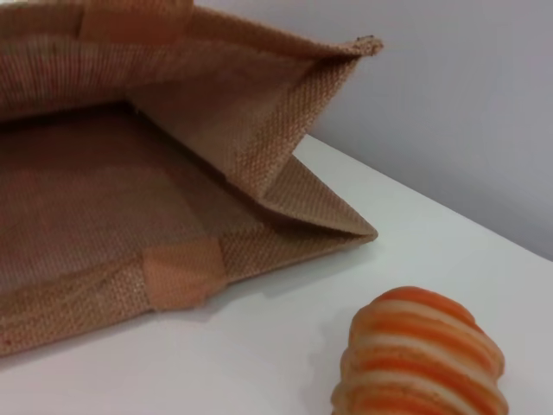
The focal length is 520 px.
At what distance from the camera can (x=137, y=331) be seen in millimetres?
244

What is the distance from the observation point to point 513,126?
348mm

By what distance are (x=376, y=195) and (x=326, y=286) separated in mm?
100

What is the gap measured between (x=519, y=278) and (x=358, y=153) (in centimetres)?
17.3

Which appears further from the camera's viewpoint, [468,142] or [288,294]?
[468,142]

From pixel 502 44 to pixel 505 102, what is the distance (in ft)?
0.122

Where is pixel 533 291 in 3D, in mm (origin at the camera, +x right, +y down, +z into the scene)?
(142, 47, 299)

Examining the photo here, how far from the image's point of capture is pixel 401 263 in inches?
11.94

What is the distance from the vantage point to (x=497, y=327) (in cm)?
27.3

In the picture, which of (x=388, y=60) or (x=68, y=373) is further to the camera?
(x=388, y=60)

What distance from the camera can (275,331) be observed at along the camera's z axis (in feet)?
0.828

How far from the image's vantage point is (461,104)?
363mm

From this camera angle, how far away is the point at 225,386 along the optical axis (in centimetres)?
22.6

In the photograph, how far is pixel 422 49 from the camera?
1.194 feet

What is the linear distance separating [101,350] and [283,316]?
0.086 metres

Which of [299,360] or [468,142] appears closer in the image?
[299,360]

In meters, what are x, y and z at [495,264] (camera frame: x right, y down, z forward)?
(0.127, 0.033, 0.314)

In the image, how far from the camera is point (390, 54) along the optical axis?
381 mm

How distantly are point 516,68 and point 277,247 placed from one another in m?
0.189

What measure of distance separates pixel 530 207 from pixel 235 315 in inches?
8.83

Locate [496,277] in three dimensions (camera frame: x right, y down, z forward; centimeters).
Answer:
(12.4, 3.9, 30.5)
